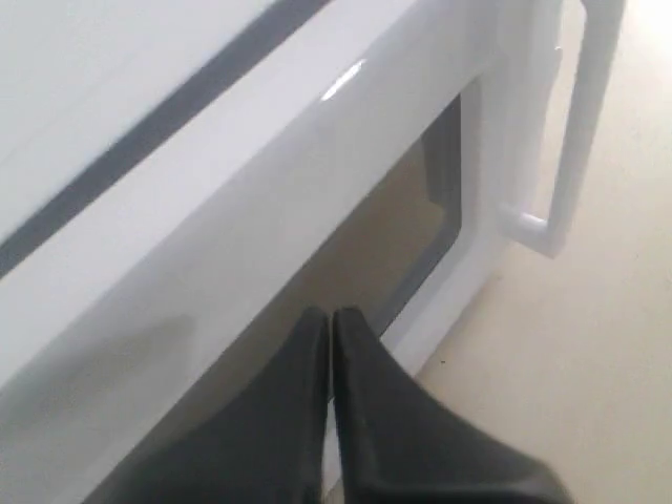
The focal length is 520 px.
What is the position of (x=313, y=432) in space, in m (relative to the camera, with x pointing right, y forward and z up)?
(-0.003, 0.065, -0.025)

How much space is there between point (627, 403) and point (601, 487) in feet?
0.171

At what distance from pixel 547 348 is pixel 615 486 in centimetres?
8.2

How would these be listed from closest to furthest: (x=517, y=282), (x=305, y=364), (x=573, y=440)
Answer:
(x=305, y=364), (x=573, y=440), (x=517, y=282)

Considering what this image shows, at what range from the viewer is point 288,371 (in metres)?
0.084

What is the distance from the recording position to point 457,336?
0.348 meters

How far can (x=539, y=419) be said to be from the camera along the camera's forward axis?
310 millimetres

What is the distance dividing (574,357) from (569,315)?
0.028 meters

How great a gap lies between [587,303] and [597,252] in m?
0.042

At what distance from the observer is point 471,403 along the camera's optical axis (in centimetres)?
32.2

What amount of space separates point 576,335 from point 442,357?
3.37 inches

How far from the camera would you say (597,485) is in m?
0.287

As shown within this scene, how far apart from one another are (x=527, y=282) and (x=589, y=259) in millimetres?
46

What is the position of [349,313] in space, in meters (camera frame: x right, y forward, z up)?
(0.003, 0.111, -0.018)

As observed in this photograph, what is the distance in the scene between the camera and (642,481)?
28.6cm

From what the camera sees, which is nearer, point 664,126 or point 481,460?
point 481,460

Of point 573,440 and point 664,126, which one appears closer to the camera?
point 573,440

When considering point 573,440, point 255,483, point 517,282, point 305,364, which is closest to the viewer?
point 255,483

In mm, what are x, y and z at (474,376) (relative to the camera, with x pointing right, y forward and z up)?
(89, 331, -94)

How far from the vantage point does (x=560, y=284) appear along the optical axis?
0.354 meters

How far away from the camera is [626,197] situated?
0.382 m

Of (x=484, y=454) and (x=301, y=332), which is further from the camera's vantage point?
(x=301, y=332)

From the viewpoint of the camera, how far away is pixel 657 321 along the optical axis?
12.88 inches
